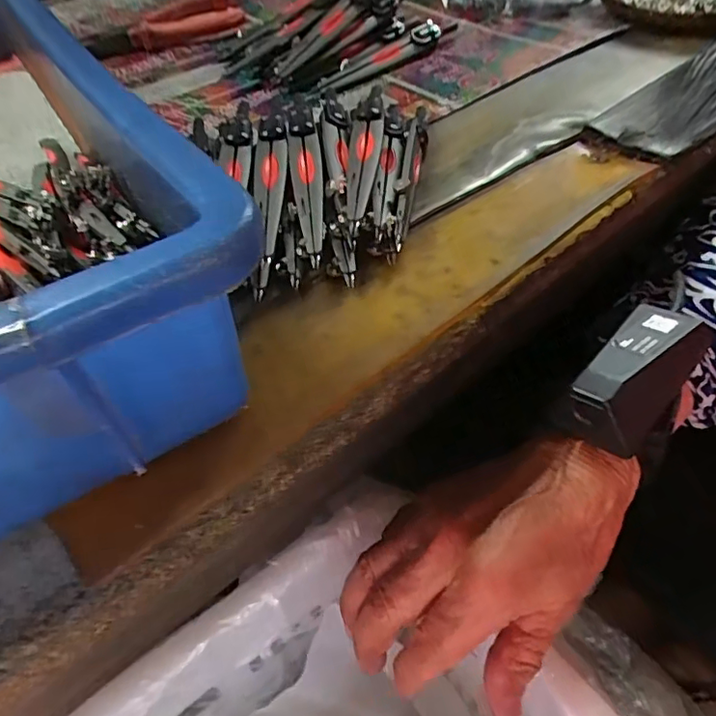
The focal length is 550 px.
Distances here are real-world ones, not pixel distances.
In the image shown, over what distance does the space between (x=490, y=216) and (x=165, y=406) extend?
0.165m

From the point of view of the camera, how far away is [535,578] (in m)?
0.212

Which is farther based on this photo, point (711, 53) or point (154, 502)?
point (711, 53)

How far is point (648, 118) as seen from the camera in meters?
0.283

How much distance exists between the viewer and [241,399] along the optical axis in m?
0.171

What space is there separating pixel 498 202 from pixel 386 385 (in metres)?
0.114

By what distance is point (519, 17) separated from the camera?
1.321 ft

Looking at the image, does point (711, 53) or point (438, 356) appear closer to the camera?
point (438, 356)

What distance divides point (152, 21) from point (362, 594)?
1.390ft

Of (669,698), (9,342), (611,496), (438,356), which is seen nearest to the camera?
(9,342)

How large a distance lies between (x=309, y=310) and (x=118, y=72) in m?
0.293

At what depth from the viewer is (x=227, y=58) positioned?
0.374 metres

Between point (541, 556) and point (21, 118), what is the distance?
29.5cm

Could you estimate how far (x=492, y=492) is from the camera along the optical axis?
241 mm

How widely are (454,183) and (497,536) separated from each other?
16.1 centimetres

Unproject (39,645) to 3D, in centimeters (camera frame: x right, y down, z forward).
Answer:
(-8.2, 7.4, 14.2)

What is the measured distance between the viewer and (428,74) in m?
0.359

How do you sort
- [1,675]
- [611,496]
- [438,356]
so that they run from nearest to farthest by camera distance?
[1,675] → [438,356] → [611,496]

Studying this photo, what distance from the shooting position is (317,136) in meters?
0.268

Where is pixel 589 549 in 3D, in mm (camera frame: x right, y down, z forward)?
(94, 78, 223)

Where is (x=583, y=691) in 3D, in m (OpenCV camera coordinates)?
(0.093, 0.137, 0.226)

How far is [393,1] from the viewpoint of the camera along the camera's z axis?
0.388 meters

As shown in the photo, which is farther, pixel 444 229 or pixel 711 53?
pixel 711 53
